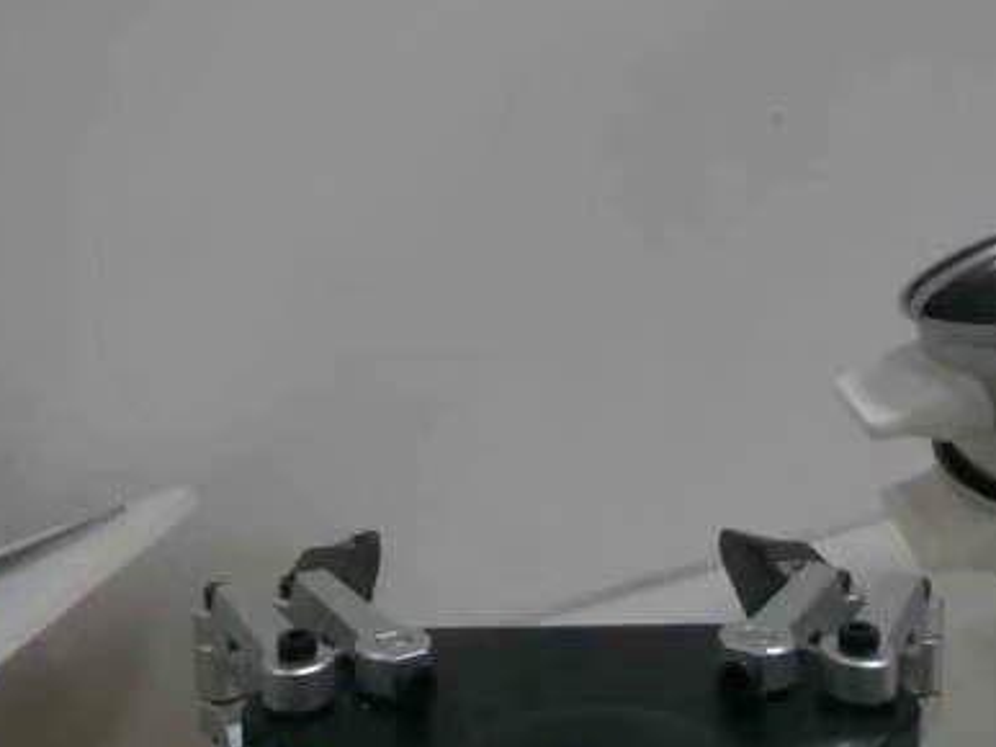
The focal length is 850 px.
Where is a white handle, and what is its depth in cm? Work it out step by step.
Position in the image: (907, 397)
Opposite edges: (840, 392), (986, 392)
Size in the image = 986 − 840 = 146 px
Physical size ≈ 6.1 cm
Depth = focal length × physical size ÷ size in the image = 850 × 6.1 ÷ 146 = 35.5 cm
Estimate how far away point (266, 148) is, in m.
0.670
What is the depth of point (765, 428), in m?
0.668
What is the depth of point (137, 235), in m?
0.690
